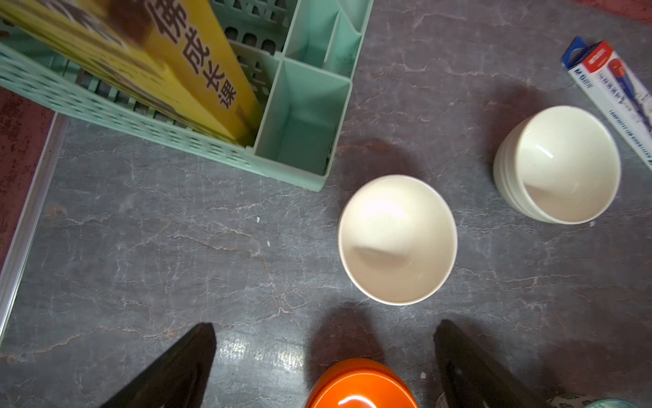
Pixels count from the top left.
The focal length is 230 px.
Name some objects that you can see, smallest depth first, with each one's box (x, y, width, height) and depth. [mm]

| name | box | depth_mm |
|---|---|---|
| yellow book | [0, 0, 263, 146] | 103 |
| green plastic basket | [0, 0, 373, 191] | 185 |
| orange bowl | [306, 358, 112, 50] | 223 |
| white bowl | [338, 175, 119, 130] | 269 |
| white bowl | [494, 106, 127, 118] | 274 |

